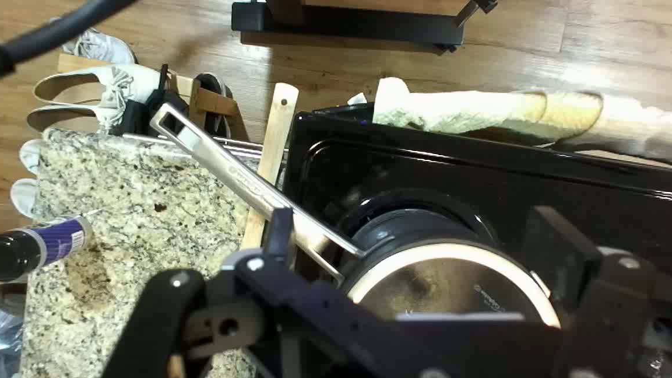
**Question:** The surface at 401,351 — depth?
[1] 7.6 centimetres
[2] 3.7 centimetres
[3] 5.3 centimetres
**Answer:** 1

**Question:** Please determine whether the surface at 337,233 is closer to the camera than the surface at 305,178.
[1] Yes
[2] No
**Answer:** 1

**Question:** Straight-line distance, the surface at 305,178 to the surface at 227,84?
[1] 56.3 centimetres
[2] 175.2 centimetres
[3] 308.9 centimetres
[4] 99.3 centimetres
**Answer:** 4

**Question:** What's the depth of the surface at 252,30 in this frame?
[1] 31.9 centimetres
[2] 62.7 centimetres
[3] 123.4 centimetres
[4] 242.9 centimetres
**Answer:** 3

